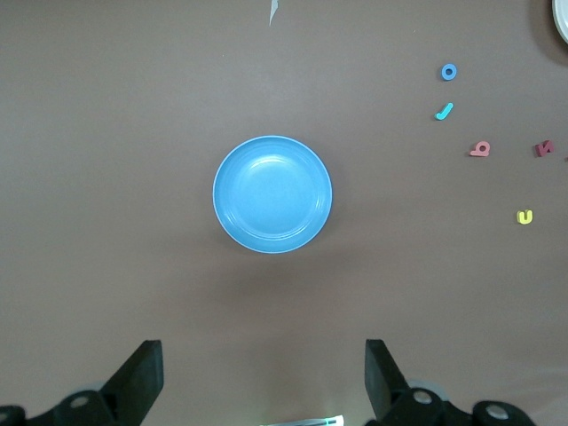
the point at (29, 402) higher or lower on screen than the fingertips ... lower
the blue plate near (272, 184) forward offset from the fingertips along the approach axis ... 16.9 in
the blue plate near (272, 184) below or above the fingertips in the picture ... above
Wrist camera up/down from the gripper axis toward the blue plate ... up
